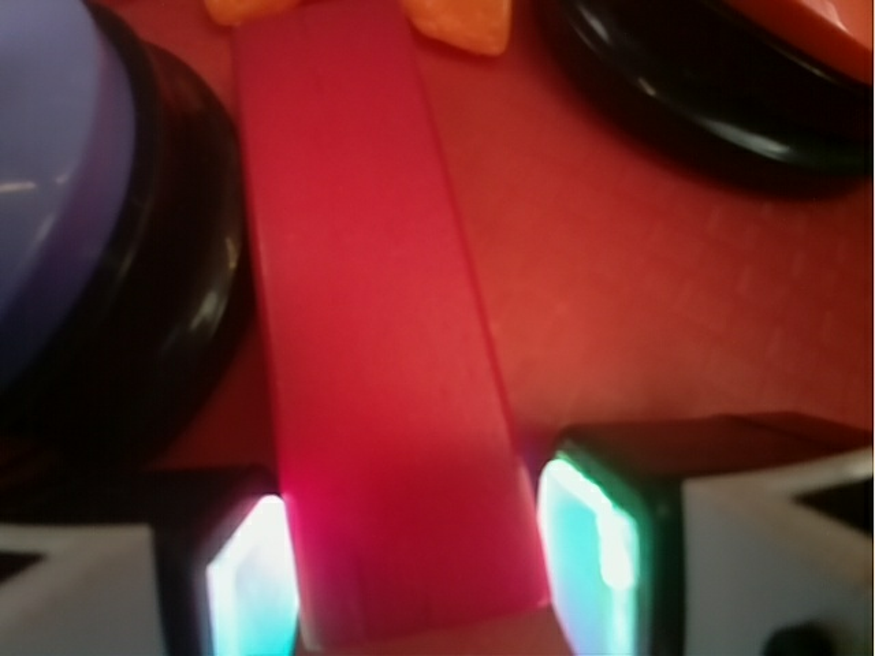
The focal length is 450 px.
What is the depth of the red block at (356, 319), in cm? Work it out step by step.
Physical size ≈ 2.8 cm
Opposite edges: (267, 334), (479, 300)
Size in pixels = √((479 - 267)² + (334 - 300)²) = 215 px
Depth = focal length · physical size / size in pixels = 450 · 2.8 / 215 = 5.9 cm
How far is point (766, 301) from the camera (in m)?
0.075
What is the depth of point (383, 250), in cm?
6.2
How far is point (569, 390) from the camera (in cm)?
7.1
